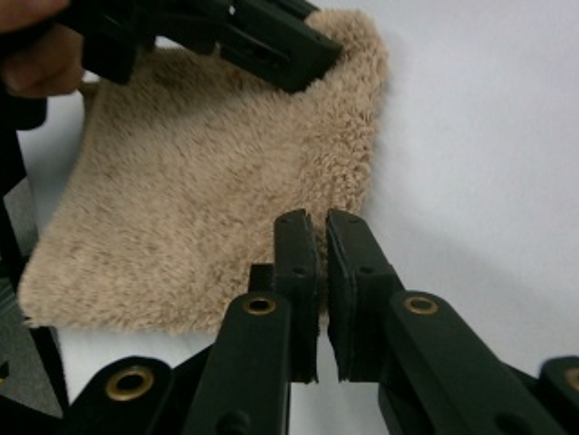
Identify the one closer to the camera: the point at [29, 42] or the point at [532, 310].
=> the point at [532, 310]
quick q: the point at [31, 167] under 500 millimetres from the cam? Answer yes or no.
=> yes
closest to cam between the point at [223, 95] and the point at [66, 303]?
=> the point at [66, 303]
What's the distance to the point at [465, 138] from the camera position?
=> 134 millimetres
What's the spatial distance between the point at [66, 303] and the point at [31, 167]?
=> 126 millimetres
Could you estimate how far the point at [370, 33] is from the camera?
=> 157 millimetres
